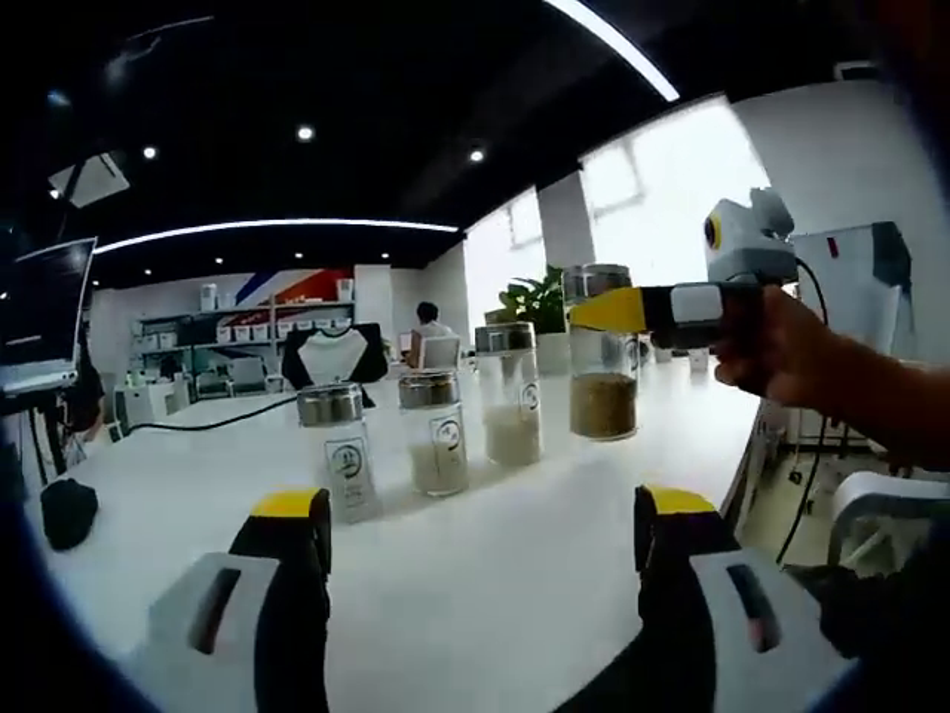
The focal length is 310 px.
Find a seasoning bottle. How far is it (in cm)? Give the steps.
Pixel: (506, 348)
Endpoints: (481, 396), (539, 391)
Size in pixels = √((539 - 481)² + (396 - 391)²) = 58 px
Real size ≈ 4.9 cm
Depth = focal length · real size / size in pixels = 310 · 4.9 / 58 = 26.2 cm
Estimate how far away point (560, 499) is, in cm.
18.9
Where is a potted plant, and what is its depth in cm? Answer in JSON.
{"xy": [532, 300], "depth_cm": 104.7}
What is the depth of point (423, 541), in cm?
15.1
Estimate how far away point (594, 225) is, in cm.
260.3
